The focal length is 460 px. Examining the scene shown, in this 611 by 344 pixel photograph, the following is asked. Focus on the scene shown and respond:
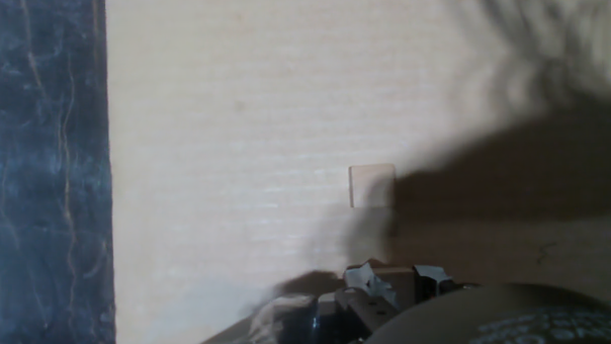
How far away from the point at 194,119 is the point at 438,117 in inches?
4.80

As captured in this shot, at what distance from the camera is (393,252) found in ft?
0.72

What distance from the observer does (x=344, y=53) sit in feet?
0.76

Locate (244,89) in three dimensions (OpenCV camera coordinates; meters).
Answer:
(-0.031, -0.042, 0.232)

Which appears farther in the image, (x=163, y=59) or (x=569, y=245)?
(x=163, y=59)

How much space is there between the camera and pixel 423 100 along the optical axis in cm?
22.7

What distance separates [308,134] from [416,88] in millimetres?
58

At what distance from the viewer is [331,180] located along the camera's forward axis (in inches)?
8.80

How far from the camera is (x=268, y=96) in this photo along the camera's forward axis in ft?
0.75

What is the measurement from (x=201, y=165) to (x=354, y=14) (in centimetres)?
10.8

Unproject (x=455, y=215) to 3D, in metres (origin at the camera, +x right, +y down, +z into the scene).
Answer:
(0.073, 0.021, 0.221)

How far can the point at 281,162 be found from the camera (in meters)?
0.23

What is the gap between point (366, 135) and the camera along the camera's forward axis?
226mm

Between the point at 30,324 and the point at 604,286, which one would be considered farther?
the point at 30,324

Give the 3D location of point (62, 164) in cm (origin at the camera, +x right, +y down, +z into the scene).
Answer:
(-12.8, -0.4, 24.5)

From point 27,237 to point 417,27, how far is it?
22.7 centimetres

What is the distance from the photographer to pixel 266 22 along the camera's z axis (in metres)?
0.24

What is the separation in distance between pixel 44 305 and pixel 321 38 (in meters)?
0.20

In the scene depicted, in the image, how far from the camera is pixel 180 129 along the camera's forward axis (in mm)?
233
